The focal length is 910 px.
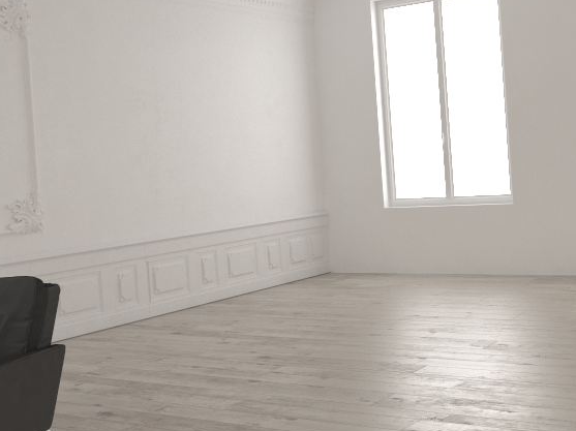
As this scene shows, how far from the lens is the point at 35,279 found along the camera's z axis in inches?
197

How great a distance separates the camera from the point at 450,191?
11054mm

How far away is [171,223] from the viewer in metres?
9.73

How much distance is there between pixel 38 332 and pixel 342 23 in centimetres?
756

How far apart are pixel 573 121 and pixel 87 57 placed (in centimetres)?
522

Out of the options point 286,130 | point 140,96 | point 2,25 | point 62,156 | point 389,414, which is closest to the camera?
point 389,414

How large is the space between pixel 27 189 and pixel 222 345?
7.49 feet

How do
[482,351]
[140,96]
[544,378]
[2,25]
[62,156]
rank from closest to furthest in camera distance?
[544,378] < [482,351] < [2,25] < [62,156] < [140,96]

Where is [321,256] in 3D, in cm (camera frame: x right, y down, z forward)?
(44, 53, 1191)

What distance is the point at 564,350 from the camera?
646 cm

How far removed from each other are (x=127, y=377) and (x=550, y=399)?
3080 millimetres

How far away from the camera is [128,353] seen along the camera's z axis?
7.68 m

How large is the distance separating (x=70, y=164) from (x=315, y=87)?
4.18 meters

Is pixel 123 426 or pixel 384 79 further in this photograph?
pixel 384 79

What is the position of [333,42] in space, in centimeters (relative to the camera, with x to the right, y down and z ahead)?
(59, -224, 1172)

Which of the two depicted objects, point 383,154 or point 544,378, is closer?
point 544,378

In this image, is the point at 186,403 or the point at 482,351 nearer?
the point at 186,403

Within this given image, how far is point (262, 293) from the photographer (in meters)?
10.6

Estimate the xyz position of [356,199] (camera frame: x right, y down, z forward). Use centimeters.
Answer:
(88, -20, 1172)

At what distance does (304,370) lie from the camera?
6.54 m

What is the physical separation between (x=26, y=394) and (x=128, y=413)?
44.5 inches

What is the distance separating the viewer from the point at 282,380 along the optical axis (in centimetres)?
629

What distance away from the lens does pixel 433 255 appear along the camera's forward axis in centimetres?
1112
